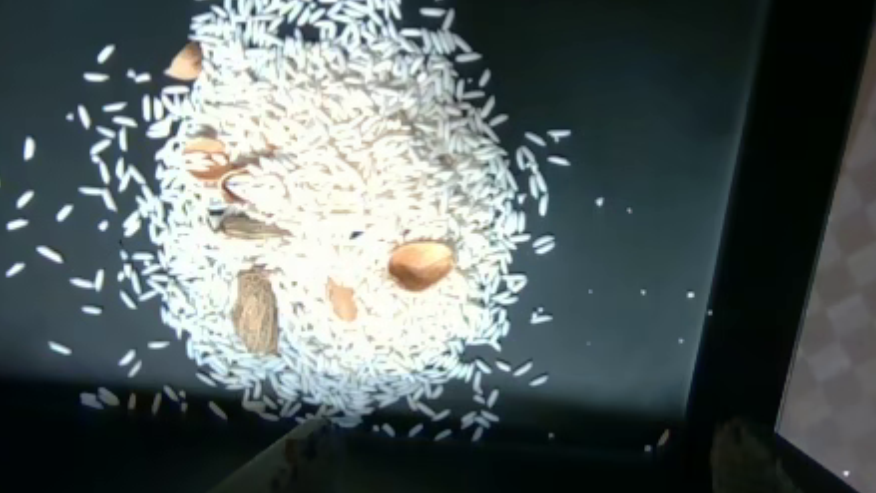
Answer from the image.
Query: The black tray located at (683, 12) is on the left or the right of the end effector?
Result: Right.
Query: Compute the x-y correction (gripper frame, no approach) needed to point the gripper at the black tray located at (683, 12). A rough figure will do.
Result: Right by 5 cm, then up by 4 cm.
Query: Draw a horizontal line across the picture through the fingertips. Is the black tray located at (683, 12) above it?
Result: Yes.
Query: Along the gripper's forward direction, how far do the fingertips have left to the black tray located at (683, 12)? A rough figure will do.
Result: 12 cm.
